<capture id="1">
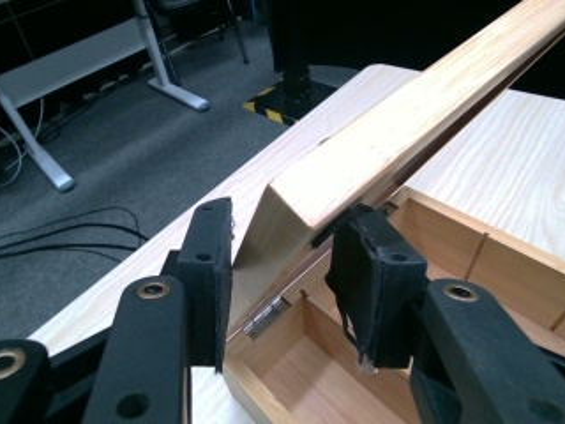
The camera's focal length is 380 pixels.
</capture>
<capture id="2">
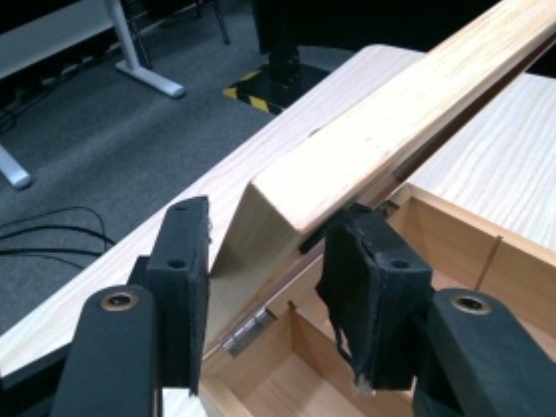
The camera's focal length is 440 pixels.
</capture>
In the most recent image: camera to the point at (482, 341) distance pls 6.5 cm or so.
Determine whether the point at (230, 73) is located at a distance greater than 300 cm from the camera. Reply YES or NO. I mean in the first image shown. NO
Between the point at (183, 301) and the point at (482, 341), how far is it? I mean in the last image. About 4.7 cm apart.
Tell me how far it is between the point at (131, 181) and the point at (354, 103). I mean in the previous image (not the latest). The distance is about 119.2 cm.
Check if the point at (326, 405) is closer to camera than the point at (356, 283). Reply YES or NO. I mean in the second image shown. NO
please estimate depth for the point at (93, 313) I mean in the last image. Roughly 6.4 cm.
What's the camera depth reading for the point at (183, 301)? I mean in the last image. Somewhere near 7.5 cm.
